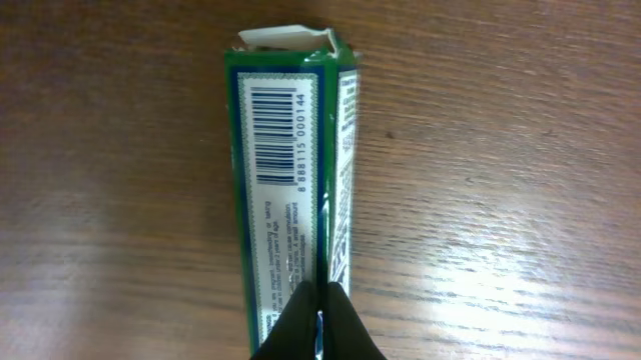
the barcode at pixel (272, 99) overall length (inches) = 0.9
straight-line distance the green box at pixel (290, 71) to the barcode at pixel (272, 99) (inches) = 0.3
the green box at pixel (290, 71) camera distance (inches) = 2.9
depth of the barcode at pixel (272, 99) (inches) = 2.9
